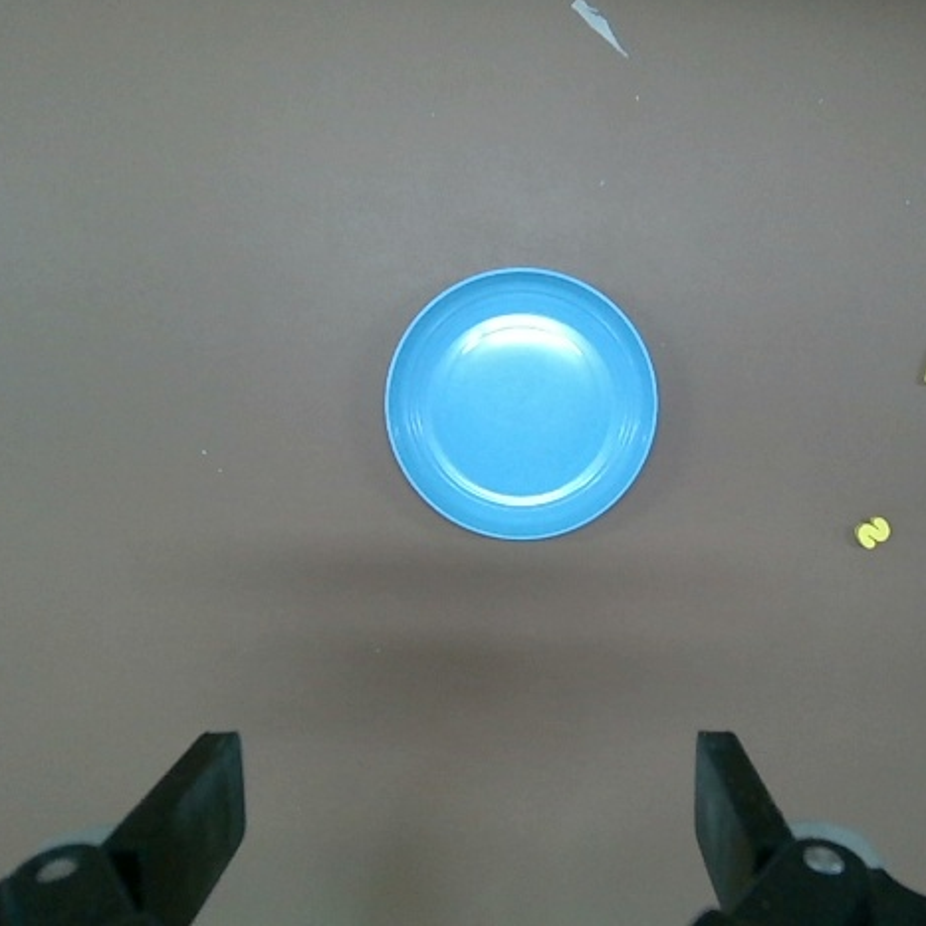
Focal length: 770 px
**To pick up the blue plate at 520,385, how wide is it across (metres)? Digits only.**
0.20

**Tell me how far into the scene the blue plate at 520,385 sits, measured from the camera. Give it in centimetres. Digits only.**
57

